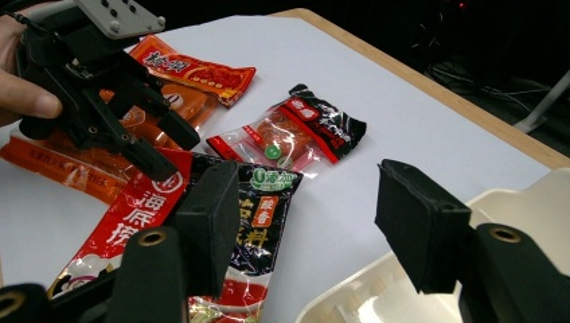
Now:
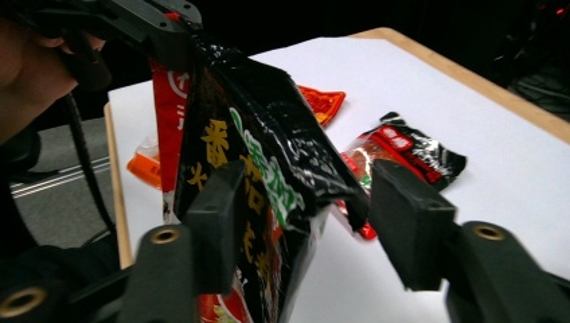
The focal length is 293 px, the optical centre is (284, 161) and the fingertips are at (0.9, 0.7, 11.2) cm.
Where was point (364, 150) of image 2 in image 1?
[271, 121]
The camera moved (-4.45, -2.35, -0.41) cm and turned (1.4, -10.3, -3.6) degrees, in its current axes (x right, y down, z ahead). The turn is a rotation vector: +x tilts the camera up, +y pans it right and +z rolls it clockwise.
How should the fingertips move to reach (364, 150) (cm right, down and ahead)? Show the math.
In image 1: (271, 121)
Lens distortion: small
With the camera's turn undone = (271, 121) rotated by (-1.4, 10.3, 3.6) degrees = (326, 129)
Parallax in x = 326 - 364 = -38 px
Pixels from centre = 326 - 284 = 42 px
Depth = (focal length · move right - pixels from centre · move ahead) / parallax = (293 · (-4.45) - 42 · (-0.41)) / (-38) = (-1303.85 - (-17.22)) / (-38) = -1286.63 / (-38) = 33.9 cm
Right of the camera = (x - centre x) · depth / focal length = (364 - 284) · 33.9 / 293 = 9.3 cm
Down from the camera = (y - centre y) · depth / focal length = (150 - 161) · 33.9 / 293 = -1.3 cm
Offset = (right, down, depth) - fingertips = (9.3, -1.3, 33.9) - (0.9, 0.7, 11.2) = (8.4, -2.0, 22.7) cm
Would closing now pinch that exact spot? no
